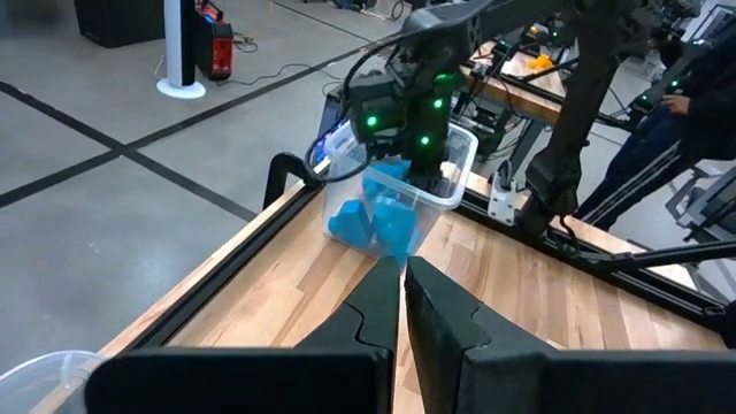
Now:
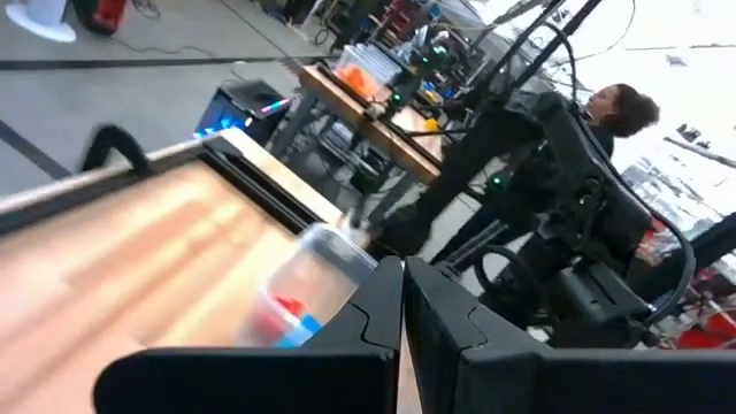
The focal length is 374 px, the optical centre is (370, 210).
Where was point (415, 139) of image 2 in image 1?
[532, 83]
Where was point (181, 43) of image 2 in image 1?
[279, 64]
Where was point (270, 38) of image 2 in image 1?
[351, 30]
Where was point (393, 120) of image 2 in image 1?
[503, 70]
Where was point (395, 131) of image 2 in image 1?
[508, 81]
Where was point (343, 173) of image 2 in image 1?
hidden
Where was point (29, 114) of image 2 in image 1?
[194, 163]
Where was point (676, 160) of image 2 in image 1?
out of view
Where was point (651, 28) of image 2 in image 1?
out of view
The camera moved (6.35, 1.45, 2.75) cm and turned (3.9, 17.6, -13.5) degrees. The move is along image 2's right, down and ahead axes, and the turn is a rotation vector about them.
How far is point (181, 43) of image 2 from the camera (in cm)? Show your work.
Same point in image 1: (279, 64)
Lens distortion: small
Without the rotation = (279, 64) rotated by (-3.9, -17.6, 13.5) degrees = (188, 45)
Disparity in x = 188 - 181 = 7 px, too small to triangulate
Estimated depth ≈ 306.5 cm
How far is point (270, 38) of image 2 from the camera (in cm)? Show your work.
Same point in image 1: (351, 30)
Lens distortion: small
Without the rotation = (351, 30) rotated by (-3.9, -17.6, 13.5) degrees = (276, 40)
Disparity in x = 276 - 270 = 6 px, too small to triangulate
Estimated depth ≈ 461.0 cm
